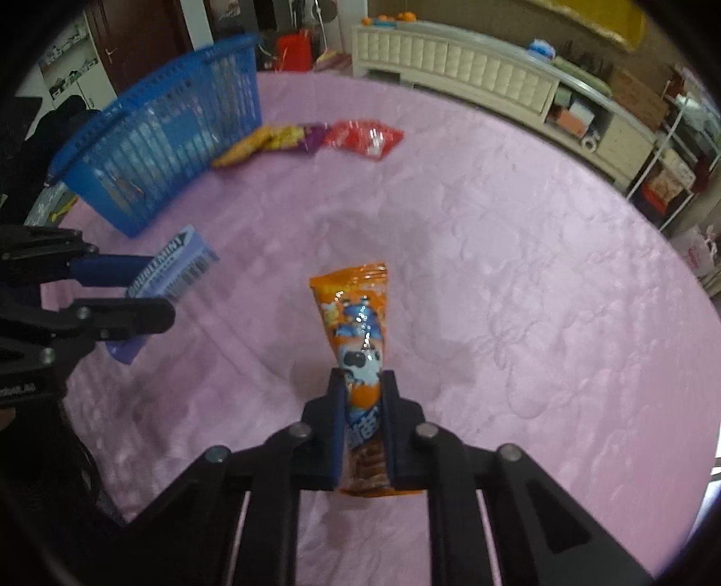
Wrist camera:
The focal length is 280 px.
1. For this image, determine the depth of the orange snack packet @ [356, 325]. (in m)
0.118
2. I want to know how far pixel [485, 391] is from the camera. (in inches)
6.4
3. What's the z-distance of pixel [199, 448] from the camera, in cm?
15.0
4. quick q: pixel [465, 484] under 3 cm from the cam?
No.
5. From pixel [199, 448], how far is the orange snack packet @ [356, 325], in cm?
14.7
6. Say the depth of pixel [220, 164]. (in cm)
24.0
